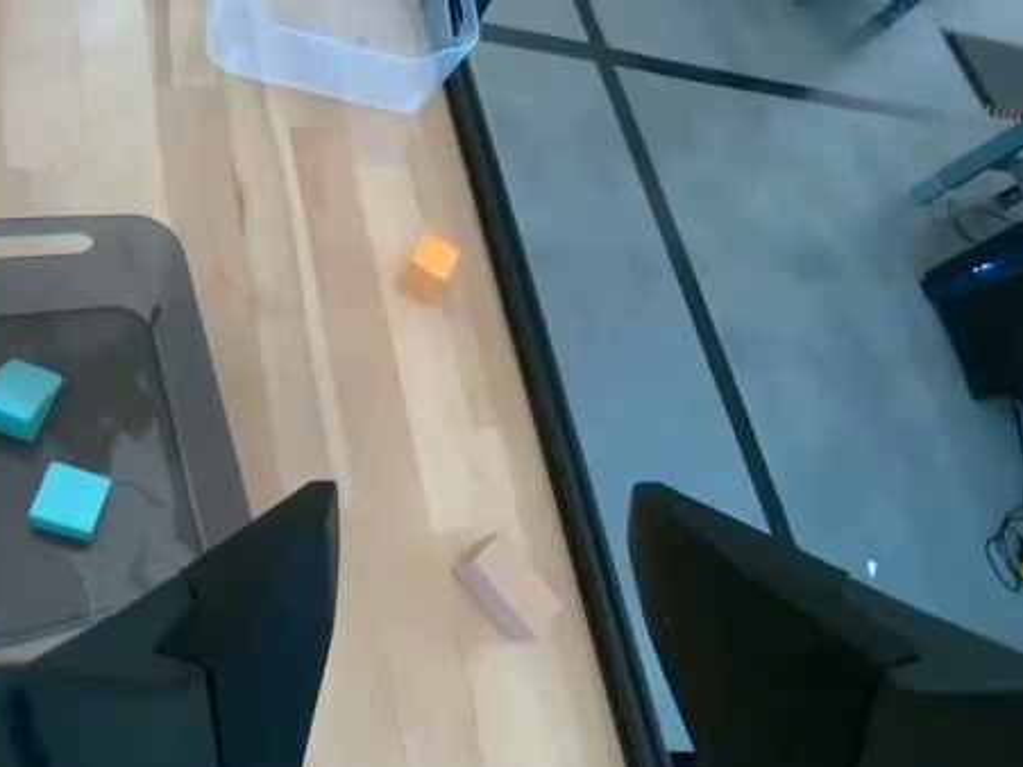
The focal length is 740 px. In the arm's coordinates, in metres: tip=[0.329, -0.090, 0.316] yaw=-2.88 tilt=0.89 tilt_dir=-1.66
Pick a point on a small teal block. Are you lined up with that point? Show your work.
Small teal block: pixel (10, 405)
Where the gripper would land if lowered straight down: (177, 698)
Error right in the picture ≈ -0.106 m
Error up in the picture ≈ 0.131 m
Picture right, in the arm's axes = (cos(yaw), sin(yaw)) = (cos(-2.88), sin(-2.88)) = (-0.966, -0.259)
Picture up, in the arm's axes = (-sin(yaw), cos(yaw)) = (0.259, -0.966)
Move = error right × picture right + error up × picture up = -0.106 × (-0.966, -0.259) + 0.131 × (0.259, -0.966) = (0.136, -0.099) m
New position = tip + move = (0.329, -0.090) + (0.136, -0.099) = (0.465, -0.189) m
Length of the move = √(0.136² + (-0.099)²) = 0.168 m
Lined up (within 0.02 m)? 0.168 ≥ 0.02, so no
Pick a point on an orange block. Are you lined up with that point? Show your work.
Orange block: pixel (423, 282)
Where the gripper would land if lowered straight down: (177, 698)
Error right in the picture ≈ 0.129 m
Error up in the picture ≈ 0.282 m
Picture right, in the arm's axes = (cos(yaw), sin(yaw)) = (cos(-2.88), sin(-2.88)) = (-0.966, -0.259)
Picture up, in the arm's axes = (-sin(yaw), cos(yaw)) = (0.259, -0.966)
Move = error right × picture right + error up × picture up = 0.129 × (-0.966, -0.259) + 0.282 × (0.259, -0.966) = (-0.052, -0.306) m
New position = tip + move = (0.329, -0.090) + (-0.052, -0.306) = (0.277, -0.396) m
Length of the move = √((-0.052)² + (-0.306)²) = 0.310 m
Lined up (within 0.02 m)? 0.310 ≥ 0.02, so no
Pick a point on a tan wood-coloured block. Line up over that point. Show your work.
Tan wood-coloured block: pixel (509, 591)
Where the gripper would land if lowered straight down: (177, 698)
Error right in the picture ≈ 0.187 m
Error up in the picture ≈ 0.067 m
Picture right, in the arm's axes = (cos(yaw), sin(yaw)) = (cos(-2.88), sin(-2.88)) = (-0.966, -0.259)
Picture up, in the arm's axes = (-sin(yaw), cos(yaw)) = (0.259, -0.966)
Move = error right × picture right + error up × picture up = 0.187 × (-0.966, -0.259) + 0.067 × (0.259, -0.966) = (-0.163, -0.113) m
New position = tip + move = (0.329, -0.090) + (-0.163, -0.113) = (0.166, -0.203) m
Length of the move = √((-0.163)² + (-0.113)²) = 0.198 m
Lined up before the move (within 0.02 m)? 0.198 ≥ 0.02, so no
